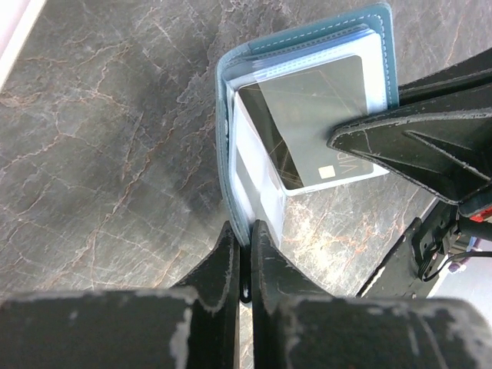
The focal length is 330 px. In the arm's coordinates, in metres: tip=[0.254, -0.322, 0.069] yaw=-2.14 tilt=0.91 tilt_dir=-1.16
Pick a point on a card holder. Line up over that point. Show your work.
Card holder: pixel (328, 30)
Going straight down, the gripper lands at: (188, 203)
Offset right in the picture ≈ 0.025 m
Offset up in the picture ≈ 0.083 m
Picture right, in the arm's axes = (cos(yaw), sin(yaw)) = (cos(-2.14), sin(-2.14)) = (-0.539, -0.842)
Picture up, in the arm's axes = (-sin(yaw), cos(yaw)) = (0.842, -0.539)
Move = offset right × picture right + offset up × picture up = 0.025 × (-0.539, -0.842) + 0.083 × (0.842, -0.539) = (0.056, -0.066) m
New position = tip + move = (0.254, -0.322) + (0.056, -0.066) = (0.310, -0.388) m
Distance to move = √(0.056² + (-0.066)²) = 0.087 m
Lined up before the move (within 0.02 m)? 0.087 ≥ 0.02, so no
